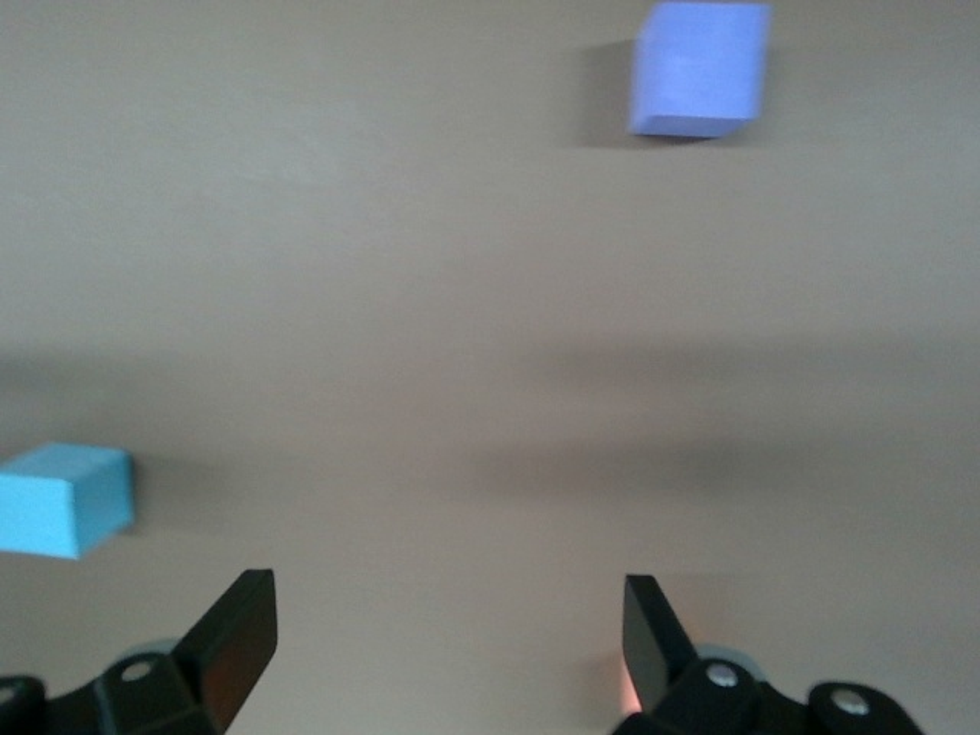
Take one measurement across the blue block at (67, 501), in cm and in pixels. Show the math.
True size: about 8.7 cm
Endpoints: (67, 444), (67, 558)
Size in pixels = 558 - 444 = 114 px
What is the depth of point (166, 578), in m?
0.482
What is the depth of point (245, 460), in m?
0.456
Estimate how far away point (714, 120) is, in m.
0.343
